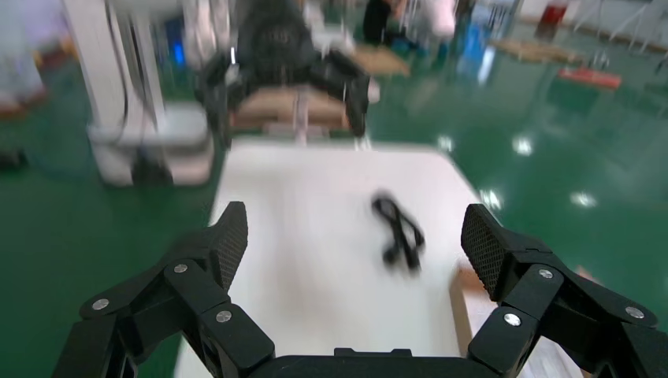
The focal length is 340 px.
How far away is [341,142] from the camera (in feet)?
2.75

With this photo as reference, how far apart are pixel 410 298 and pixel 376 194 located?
0.24 m

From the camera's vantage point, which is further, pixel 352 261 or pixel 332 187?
pixel 332 187

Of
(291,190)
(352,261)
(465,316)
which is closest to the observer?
(465,316)

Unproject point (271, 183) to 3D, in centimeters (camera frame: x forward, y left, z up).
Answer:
(71.1, 13.4, 2.0)

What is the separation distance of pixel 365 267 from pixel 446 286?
0.13 meters

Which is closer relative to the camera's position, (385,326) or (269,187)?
(385,326)

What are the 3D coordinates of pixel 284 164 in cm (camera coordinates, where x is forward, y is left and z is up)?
(76.2, 11.4, 6.3)

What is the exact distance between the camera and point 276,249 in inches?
22.64

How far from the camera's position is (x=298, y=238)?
59.6cm

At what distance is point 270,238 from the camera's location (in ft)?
1.95

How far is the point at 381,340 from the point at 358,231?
0.20 meters

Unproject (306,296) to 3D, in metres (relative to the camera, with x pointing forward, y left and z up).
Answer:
(0.509, 0.045, -0.154)

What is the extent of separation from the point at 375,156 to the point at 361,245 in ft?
0.92

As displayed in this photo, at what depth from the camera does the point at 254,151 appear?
2.616 feet

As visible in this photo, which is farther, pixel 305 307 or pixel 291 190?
pixel 291 190

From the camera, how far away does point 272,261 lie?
556 millimetres

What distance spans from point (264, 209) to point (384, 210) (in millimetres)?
225

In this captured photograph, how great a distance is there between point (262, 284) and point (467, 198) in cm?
43.2

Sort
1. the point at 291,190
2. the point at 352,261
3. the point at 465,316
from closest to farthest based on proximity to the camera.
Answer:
the point at 465,316 < the point at 352,261 < the point at 291,190

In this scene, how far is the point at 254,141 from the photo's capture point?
826 mm

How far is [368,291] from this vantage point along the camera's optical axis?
51.8cm

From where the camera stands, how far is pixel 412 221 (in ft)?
2.04
